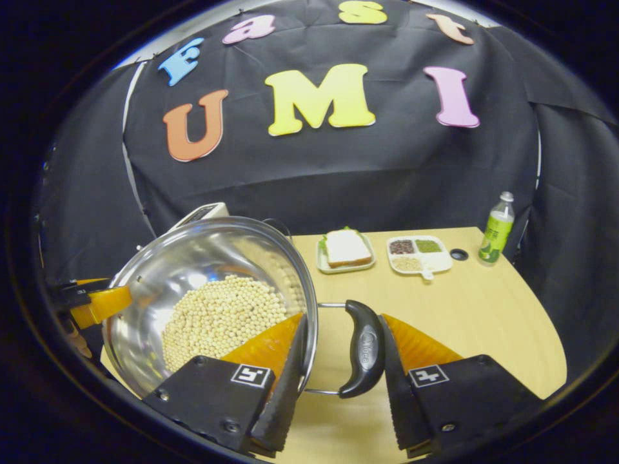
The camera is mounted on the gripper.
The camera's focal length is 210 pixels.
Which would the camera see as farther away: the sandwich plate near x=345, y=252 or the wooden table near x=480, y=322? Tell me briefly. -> Looks like the sandwich plate.
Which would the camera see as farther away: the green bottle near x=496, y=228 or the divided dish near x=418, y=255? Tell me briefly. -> Looks like the divided dish.
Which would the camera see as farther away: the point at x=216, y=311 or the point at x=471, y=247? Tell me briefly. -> Looks like the point at x=471, y=247.
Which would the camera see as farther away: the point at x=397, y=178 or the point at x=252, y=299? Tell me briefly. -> Looks like the point at x=397, y=178.
